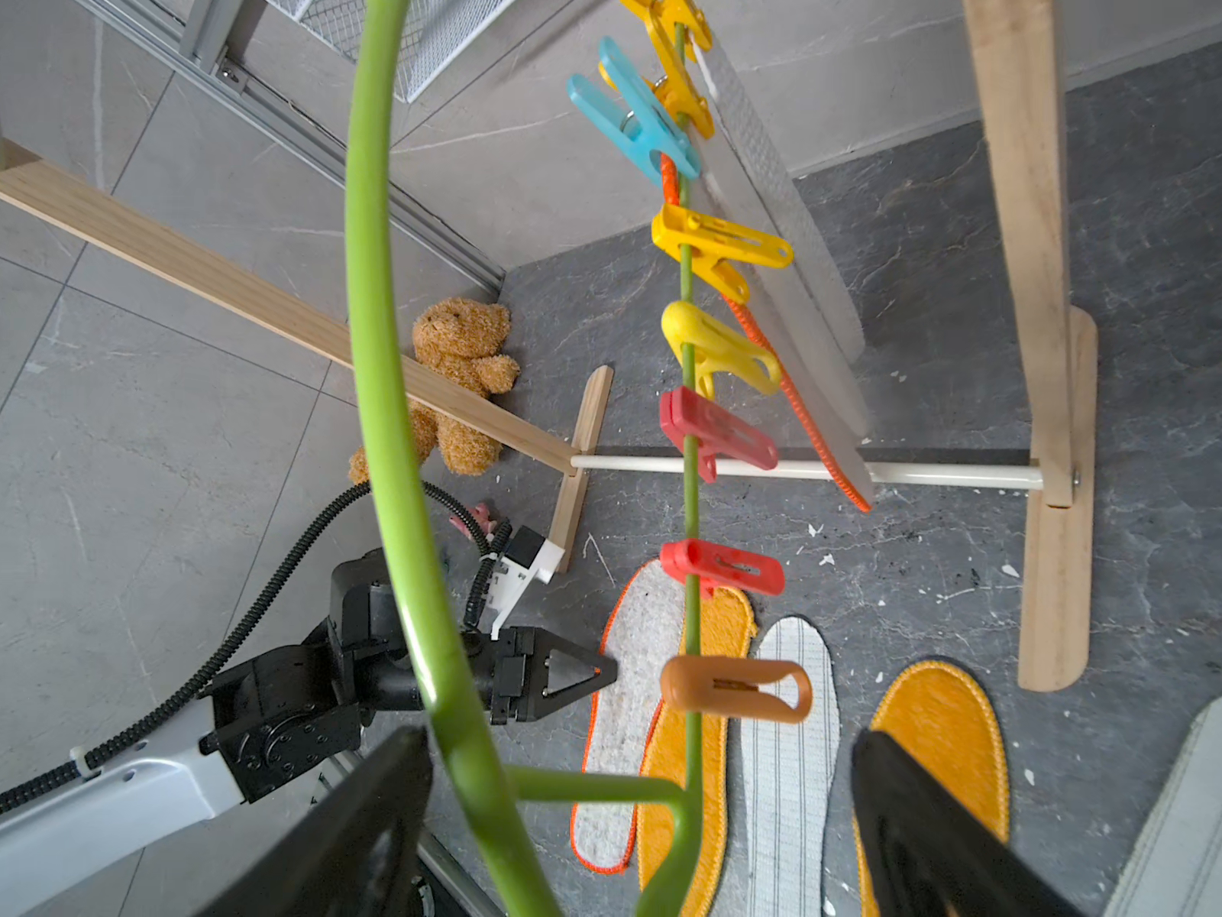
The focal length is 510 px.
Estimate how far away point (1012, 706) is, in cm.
29.6
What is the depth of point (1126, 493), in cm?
29.3
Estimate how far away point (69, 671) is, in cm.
55.1
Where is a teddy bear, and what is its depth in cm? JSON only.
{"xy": [462, 329], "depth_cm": 72.9}
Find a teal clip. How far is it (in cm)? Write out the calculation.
Position in the image: (645, 131)
Edge pixels: (611, 139), (658, 101)
Size in pixels = √((658 − 611)² + (139 − 101)²) = 60 px
Actual size ≈ 2.2 cm
Distance = focal length × actual size ÷ size in pixels = 510 × 2.2 ÷ 60 = 18.7 cm
